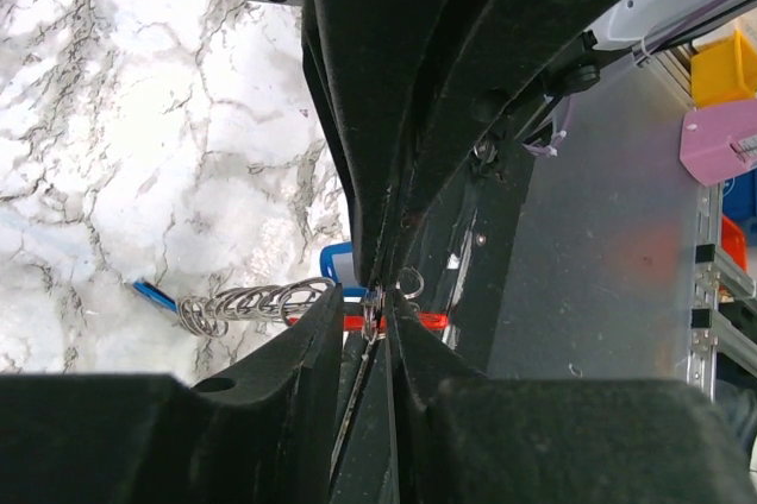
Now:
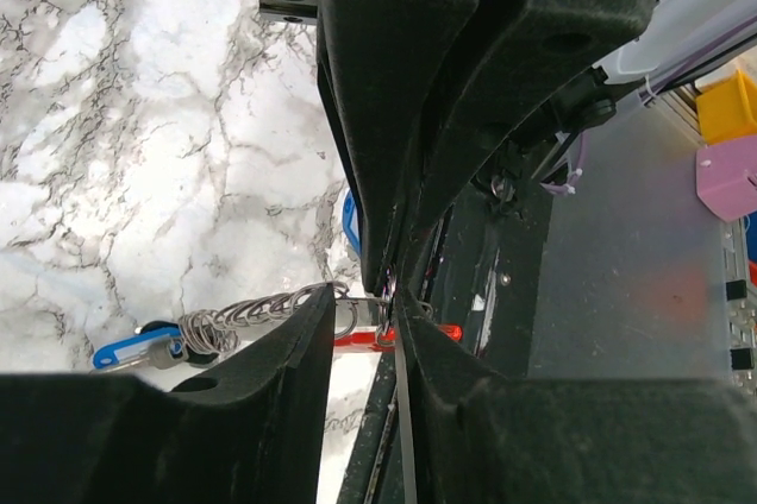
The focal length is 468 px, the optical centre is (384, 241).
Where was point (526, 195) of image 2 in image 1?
[508, 156]
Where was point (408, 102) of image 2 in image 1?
moved
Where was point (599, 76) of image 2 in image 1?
[588, 41]
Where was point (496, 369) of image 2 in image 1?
[466, 324]
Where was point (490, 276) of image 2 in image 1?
[467, 236]
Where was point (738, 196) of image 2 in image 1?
[720, 162]
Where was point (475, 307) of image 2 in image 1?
[450, 265]
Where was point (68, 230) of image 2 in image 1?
[51, 185]
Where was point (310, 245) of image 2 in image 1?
[290, 203]
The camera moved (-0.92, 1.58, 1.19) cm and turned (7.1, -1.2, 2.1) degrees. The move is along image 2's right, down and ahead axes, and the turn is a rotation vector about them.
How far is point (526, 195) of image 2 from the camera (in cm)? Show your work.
Match in image 1: (508, 156)
Lens distortion: small
Without the rotation = (508, 156) rotated by (-7.1, 1.2, -2.1) degrees = (514, 210)
Shift in y = 210 - 195 = 15 px
Pixels from centre = 210 - 241 = -31 px
Depth = (focal length * move down - pixels from centre * move ahead) / shift = (468 * 1.58 - (-31) * 1.19) / 15 = (739.44 - (-36.89)) / 15 = 776.33 / 15 = 51.8 cm
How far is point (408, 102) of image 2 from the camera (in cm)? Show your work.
Match in image 1: it moved, so can't triangulate
Depth ≈ 9.2 cm
